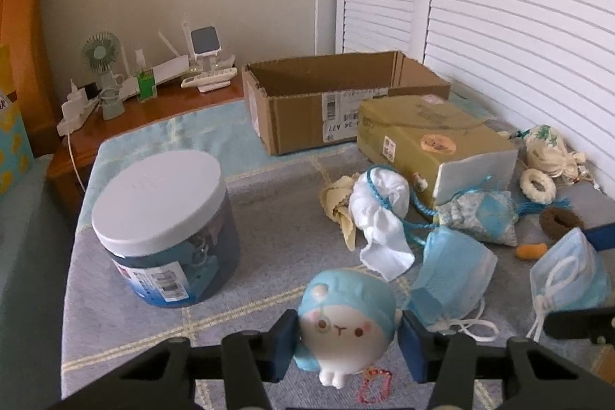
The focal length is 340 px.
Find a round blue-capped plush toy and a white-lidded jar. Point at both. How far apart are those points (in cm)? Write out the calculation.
Round blue-capped plush toy: pixel (347, 310), depth ~ 12.7 cm
White-lidded jar: pixel (163, 219), depth ~ 17.3 cm
Gap in the image plane ~ 11.4 cm
Depth gap = 17.3 - 12.7 = 4.6 cm
Straight-line distance = sqrt(gap in the image plane**2 + depth gap**2) = sqrt(11.4**2 + 4.6**2) = 12.3 cm
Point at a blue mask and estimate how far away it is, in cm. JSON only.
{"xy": [456, 269], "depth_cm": 19.8}
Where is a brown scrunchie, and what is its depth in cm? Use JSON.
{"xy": [556, 221], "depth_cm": 27.4}
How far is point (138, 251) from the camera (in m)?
0.166
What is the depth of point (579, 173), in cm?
30.1
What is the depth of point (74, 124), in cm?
55.0
